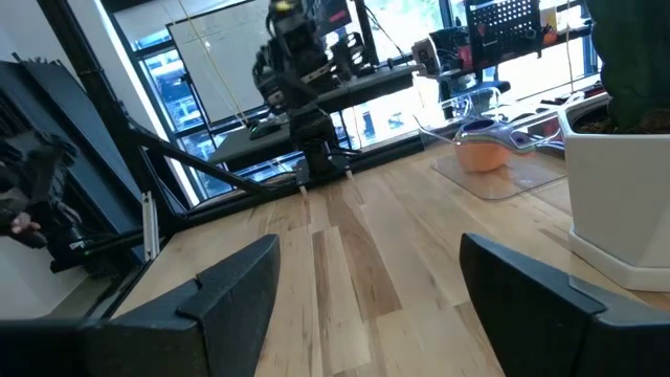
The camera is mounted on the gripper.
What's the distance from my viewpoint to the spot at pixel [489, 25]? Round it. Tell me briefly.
2.4 m from the camera.
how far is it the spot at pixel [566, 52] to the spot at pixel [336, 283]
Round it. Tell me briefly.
That's roughly 3.6 m.
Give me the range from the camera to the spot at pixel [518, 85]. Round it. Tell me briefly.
Around 3.2 m.
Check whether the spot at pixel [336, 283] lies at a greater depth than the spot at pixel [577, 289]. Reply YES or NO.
YES
